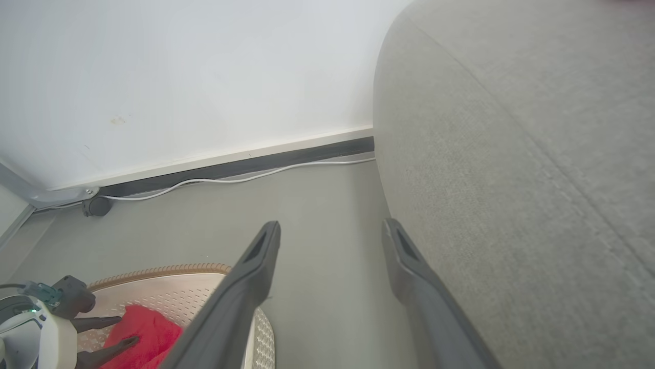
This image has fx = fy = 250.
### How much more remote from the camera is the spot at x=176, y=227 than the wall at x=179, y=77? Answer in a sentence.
From the camera, the spot at x=176, y=227 is more distant than the wall at x=179, y=77 by 0.095 m.

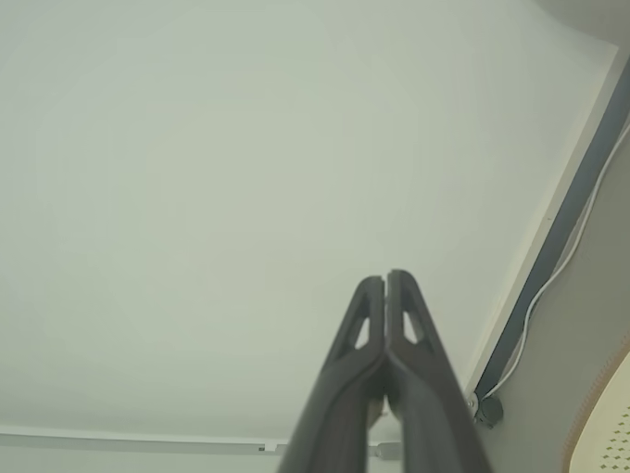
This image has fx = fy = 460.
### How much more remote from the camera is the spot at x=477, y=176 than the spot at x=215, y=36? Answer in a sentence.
From the camera, the spot at x=477, y=176 is more distant than the spot at x=215, y=36 by 0.124 m.

